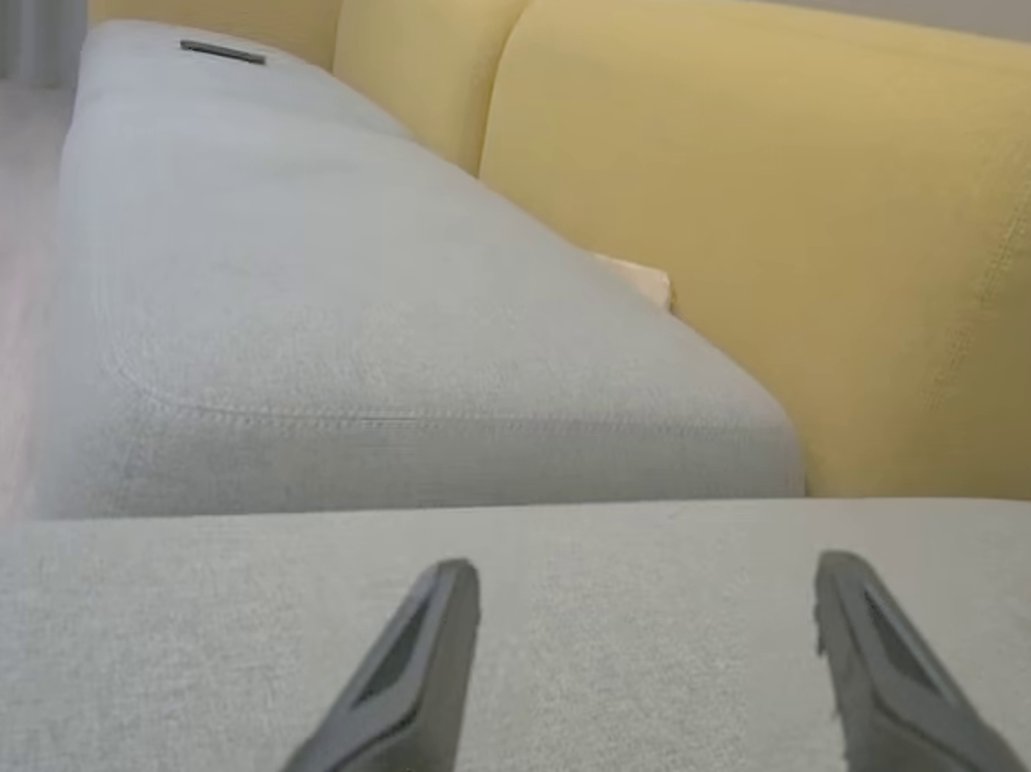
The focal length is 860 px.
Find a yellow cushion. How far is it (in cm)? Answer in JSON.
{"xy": [916, 196], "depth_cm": 72.1}
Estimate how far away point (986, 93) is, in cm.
69.1
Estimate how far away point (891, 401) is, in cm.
75.2
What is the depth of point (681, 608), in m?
0.34
